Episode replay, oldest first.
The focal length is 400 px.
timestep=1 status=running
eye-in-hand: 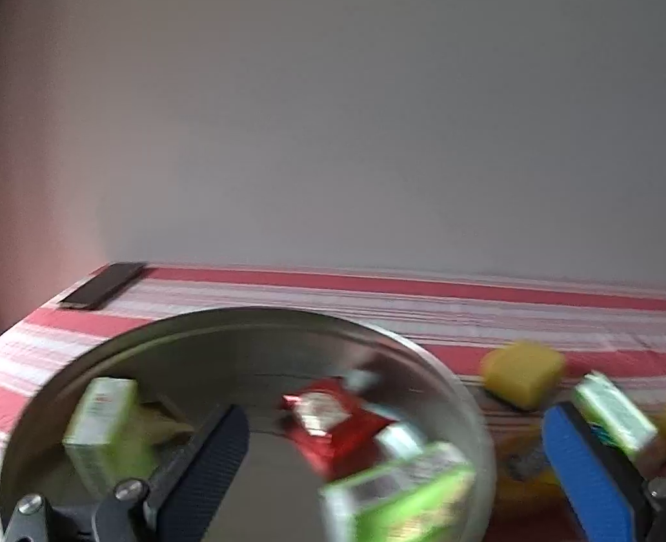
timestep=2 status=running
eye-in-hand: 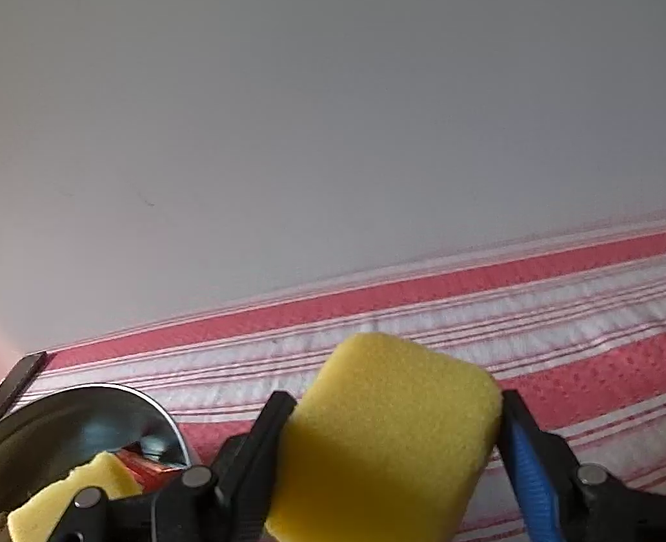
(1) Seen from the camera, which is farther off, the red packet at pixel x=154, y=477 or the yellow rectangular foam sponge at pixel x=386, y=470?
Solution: The red packet.
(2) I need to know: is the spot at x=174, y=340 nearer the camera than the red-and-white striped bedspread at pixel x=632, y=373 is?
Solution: No.
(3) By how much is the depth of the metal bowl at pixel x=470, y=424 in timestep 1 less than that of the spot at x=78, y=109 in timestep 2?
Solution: 183 mm.
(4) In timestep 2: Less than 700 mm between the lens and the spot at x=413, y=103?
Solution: Yes.
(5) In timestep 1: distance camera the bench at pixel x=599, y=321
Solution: 384 mm.
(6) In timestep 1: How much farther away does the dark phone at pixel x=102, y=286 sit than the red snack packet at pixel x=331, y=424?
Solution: 267 mm.
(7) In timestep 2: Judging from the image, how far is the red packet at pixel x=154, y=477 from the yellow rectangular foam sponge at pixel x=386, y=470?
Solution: 152 mm.
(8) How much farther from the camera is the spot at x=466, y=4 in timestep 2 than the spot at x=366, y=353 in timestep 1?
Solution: 43 mm.
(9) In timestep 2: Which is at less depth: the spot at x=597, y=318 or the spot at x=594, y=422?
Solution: The spot at x=594, y=422.
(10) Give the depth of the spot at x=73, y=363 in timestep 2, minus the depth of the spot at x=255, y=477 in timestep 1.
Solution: 189 mm.
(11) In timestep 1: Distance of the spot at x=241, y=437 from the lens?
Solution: 104 mm.
